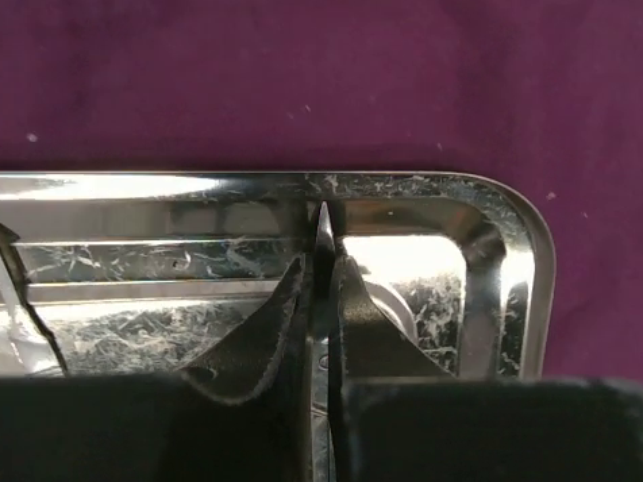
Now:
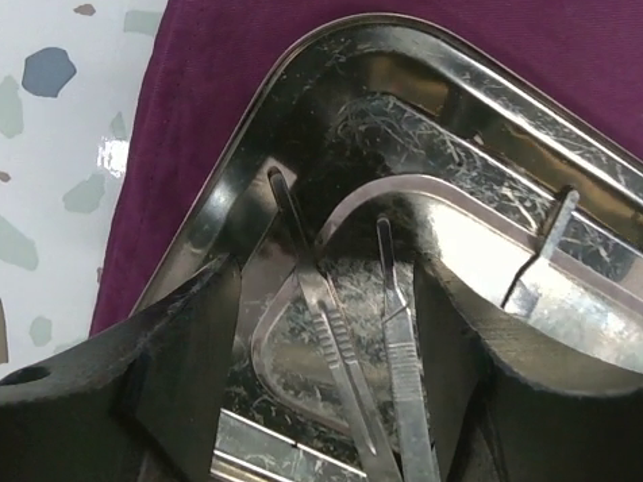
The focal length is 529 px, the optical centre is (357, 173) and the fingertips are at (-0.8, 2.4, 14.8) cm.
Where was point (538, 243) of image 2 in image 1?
[1, 293]
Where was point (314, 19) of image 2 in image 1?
out of view
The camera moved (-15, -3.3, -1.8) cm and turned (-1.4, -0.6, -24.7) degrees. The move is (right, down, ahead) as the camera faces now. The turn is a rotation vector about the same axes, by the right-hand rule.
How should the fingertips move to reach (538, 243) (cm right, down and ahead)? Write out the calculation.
In image 1: (1, 293)
Lens distortion: small
With the camera's turn undone = (1, 293) rotated by (1.4, 0.6, 24.7) degrees = (-5, 122)
Disparity in x = -5 - 538 = -543 px
Pixels from centre = -5 - 357 = -362 px
Depth = (focal length * move right - pixels from centre * move ahead) / disparity = (529 * (-15) - (-362) * (-1.8)) / (-543) = (-7935 - 651.6) / (-543) = -8586.6 / (-543) = 15.8 cm
Right of the camera = (x - centre x) * depth / focal length = (538 - 357) * 15.8 / 529 = 5.4 cm
Down from the camera = (y - centre y) * depth / focal length = (243 - 173) * 15.8 / 529 = 2.1 cm
Offset = (right, down, depth) - fingertips = (5.4, 2.1, 15.8) - (-0.8, 2.4, 14.8) = (6.2, -0.3, 1.0) cm
Would the fingertips close on that exact spot? no
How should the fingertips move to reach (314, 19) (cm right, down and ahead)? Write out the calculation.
In image 1: out of view, so can't triangulate
Estimated depth ≈ 13.5 cm
Right of the camera = (x - centre x) * depth / focal length = (314 - 357) * 13.5 / 529 = -1.1 cm
Down from the camera = (y - centre y) * depth / focal length = (19 - 173) * 13.5 / 529 = -3.9 cm
Offset = (right, down, depth) - fingertips = (-1.1, -3.9, 13.5) - (-0.8, 2.4, 14.8) = (-0.3, -6.3, -1.3) cm
Would the fingertips close on that exact spot? no
